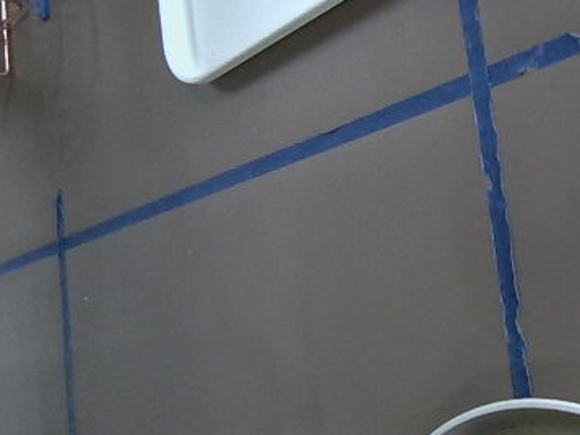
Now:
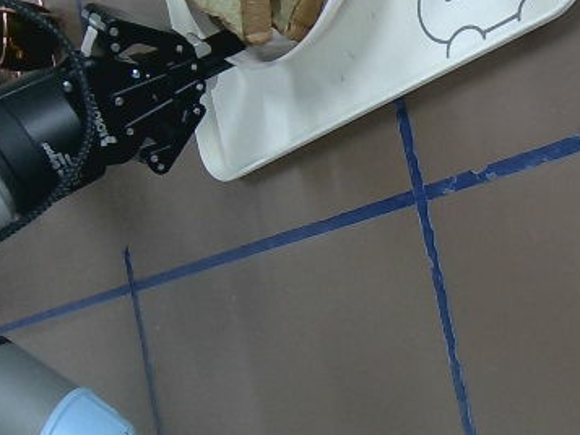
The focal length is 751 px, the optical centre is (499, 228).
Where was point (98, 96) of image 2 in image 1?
moved
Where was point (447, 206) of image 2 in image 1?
[523, 93]
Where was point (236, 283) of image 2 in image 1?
[194, 232]
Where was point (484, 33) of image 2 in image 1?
out of view
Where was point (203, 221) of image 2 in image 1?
[159, 149]
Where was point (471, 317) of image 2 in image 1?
[551, 264]
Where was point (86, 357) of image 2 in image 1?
out of view
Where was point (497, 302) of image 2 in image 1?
out of view
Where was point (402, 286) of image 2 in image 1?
[438, 222]
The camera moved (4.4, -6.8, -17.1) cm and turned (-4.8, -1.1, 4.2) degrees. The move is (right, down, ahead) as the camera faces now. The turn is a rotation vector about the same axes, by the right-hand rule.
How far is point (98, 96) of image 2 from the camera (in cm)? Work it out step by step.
Match in image 1: it moved, so can't triangulate
Depth: about 44.5 cm
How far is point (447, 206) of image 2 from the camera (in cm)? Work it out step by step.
Match in image 1: (523, 93)
Lens distortion: small
Corrected for the turn = (523, 93) rotated by (4.8, 1.1, -4.2) degrees = (526, 25)
Disparity in y = 25 - 206 = -181 px
Pixels from centre = 25 - 228 = -203 px
Depth = (focal length * move down - pixels from centre * move ahead) / disparity = (751 * (-6.8) - (-203) * (-17.1)) / (-181) = (-5106.8 - 3471.3) / (-181) = -8578.1 / (-181) = 47.4 cm
